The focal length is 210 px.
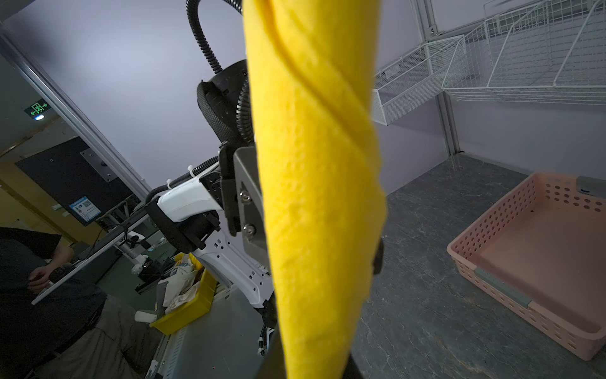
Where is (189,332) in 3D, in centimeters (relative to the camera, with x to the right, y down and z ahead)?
(-41.5, 49.9, 75.5)

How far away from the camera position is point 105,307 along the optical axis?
1.073 metres

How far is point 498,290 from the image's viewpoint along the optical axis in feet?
1.269

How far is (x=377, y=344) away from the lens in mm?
452

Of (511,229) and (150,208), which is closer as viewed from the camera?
(150,208)

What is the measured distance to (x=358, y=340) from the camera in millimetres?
475

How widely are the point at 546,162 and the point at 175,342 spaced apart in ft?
4.094

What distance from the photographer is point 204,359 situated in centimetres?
63.6

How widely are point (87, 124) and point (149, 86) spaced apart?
0.659 ft

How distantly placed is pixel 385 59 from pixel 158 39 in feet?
2.204

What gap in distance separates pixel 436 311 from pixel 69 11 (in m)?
1.080

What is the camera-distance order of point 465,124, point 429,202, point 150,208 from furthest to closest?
point 465,124
point 429,202
point 150,208

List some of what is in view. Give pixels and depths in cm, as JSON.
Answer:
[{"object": "pink perforated basket", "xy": [537, 249], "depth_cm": 43.6}]

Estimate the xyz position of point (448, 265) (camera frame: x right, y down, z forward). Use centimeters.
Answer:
(33.8, 18.5, 50.3)

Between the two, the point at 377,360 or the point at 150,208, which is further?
the point at 377,360

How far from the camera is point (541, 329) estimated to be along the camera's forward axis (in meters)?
0.348

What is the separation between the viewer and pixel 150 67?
1.940 feet

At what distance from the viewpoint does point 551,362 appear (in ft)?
1.058
